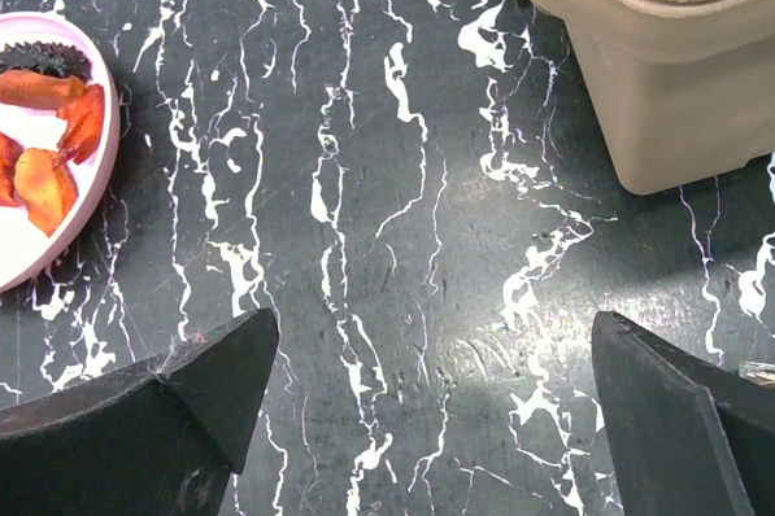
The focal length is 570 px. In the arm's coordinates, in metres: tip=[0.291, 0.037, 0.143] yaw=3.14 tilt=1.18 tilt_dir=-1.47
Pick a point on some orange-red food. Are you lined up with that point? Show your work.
Orange-red food: at (46, 187)
Going straight down, the gripper lands at: (507, 369)
Error right in the picture: about -0.275 m
Error up in the picture: about 0.117 m
Picture right, in the arm's axes = (cos(yaw), sin(yaw)) = (cos(3.14), sin(3.14)) = (-1.000, 0.002)
Picture up, in the arm's axes = (-sin(yaw), cos(yaw)) = (-0.002, -1.000)
Move = error right * picture right + error up * picture up = -0.275 * (-1.000, 0.002) + 0.117 * (-0.002, -1.000) = (0.275, -0.118) m
Target = tip + move = (0.291, 0.037) + (0.275, -0.118) = (0.566, -0.081) m
Distance to move = sqrt(0.275^2 + (-0.118)^2) = 0.299 m
Lined up (within 0.02 m)? 0.299 >= 0.02, so no
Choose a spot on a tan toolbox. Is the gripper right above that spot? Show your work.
Tan toolbox: at (722, 17)
Going straight down, the gripper lands at: (507, 369)
Error right in the picture: about 0.073 m
Error up in the picture: about 0.050 m
Picture right, in the arm's axes = (cos(yaw), sin(yaw)) = (cos(3.14), sin(3.14)) = (-1.000, 0.002)
Picture up, in the arm's axes = (-sin(yaw), cos(yaw)) = (-0.002, -1.000)
Move = error right * picture right + error up * picture up = 0.073 * (-1.000, 0.002) + 0.050 * (-0.002, -1.000) = (-0.073, -0.050) m
Target = tip + move = (0.291, 0.037) + (-0.073, -0.050) = (0.218, -0.013) m
Distance to move = sqrt((-0.073)^2 + (-0.050)^2) = 0.088 m
Lined up (within 0.02 m)? 0.088 >= 0.02, so no
